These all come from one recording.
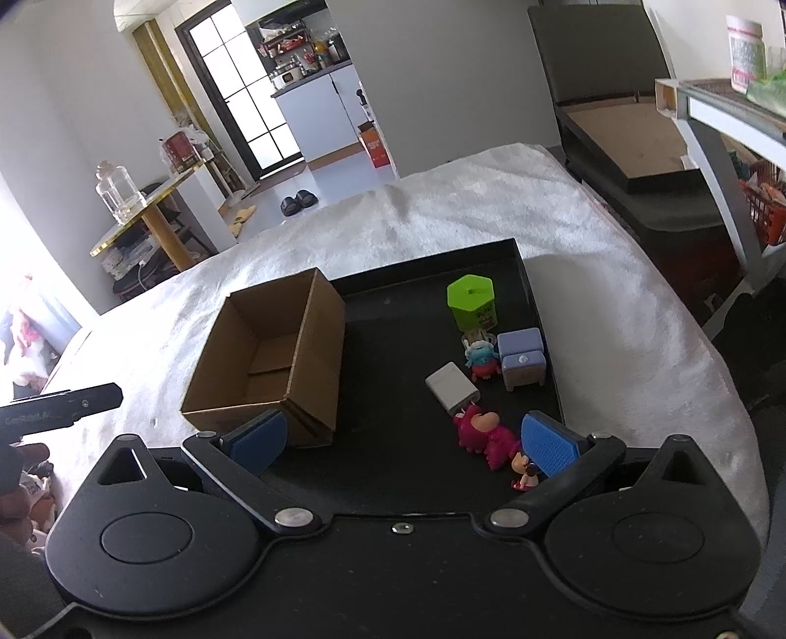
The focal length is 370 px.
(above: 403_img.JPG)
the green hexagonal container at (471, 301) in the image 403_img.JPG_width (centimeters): 5
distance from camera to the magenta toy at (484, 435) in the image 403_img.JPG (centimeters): 28
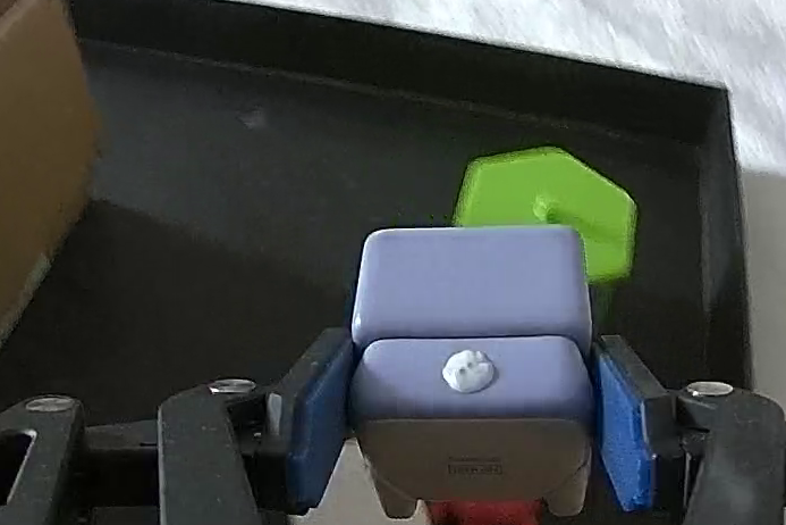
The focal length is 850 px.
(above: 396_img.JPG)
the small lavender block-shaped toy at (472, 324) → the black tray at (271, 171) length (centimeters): 19
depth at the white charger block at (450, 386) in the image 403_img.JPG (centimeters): 34
